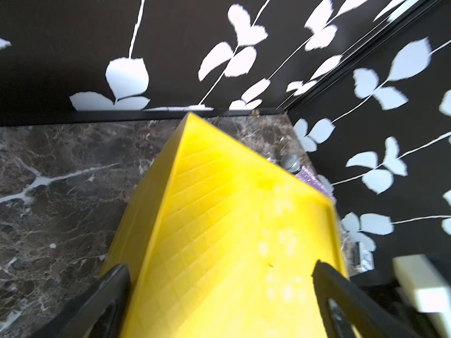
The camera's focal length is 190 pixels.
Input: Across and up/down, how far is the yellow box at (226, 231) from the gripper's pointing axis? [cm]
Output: Right: 0.6 centimetres and down: 3.3 centimetres
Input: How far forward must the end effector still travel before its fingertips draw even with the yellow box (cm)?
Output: 5.8 centimetres
